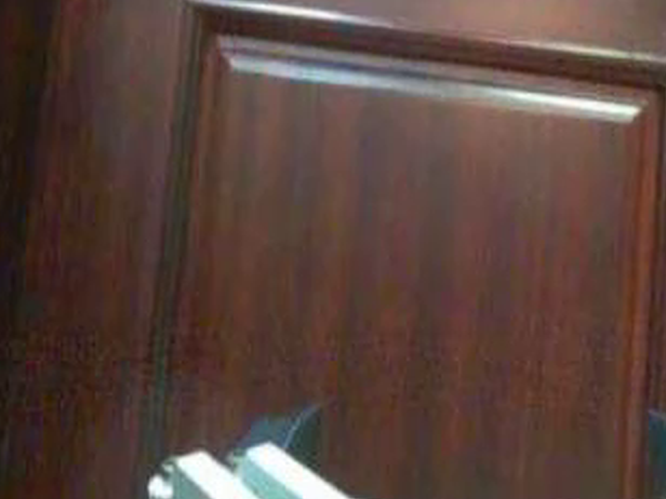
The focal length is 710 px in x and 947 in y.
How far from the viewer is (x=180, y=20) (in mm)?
669

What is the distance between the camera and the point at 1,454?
0.67 metres

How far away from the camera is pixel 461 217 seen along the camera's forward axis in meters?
0.62

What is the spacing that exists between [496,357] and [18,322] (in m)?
0.42

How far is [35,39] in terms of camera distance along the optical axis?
0.65 m

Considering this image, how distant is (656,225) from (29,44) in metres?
0.56

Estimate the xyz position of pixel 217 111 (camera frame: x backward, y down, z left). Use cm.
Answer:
(-66.1, -9.5, 10.1)

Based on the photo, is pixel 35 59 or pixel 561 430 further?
pixel 35 59

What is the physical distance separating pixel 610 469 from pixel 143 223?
445 millimetres

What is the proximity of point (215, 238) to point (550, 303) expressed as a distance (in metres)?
0.30

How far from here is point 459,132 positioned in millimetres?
622

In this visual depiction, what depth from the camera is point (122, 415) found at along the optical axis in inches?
26.05

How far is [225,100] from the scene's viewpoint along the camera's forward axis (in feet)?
2.17

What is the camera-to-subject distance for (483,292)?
61.3cm

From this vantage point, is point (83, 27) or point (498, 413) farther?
point (83, 27)

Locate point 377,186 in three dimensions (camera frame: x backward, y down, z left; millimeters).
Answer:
(-633, -43, -42)

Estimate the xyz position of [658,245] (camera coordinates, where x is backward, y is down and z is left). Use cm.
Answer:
(-58.7, -0.2, -29.0)

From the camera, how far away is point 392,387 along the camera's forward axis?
0.62 m

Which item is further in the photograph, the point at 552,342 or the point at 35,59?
the point at 35,59

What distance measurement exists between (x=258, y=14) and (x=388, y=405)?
0.29 m

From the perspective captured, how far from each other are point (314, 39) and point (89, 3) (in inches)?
8.25
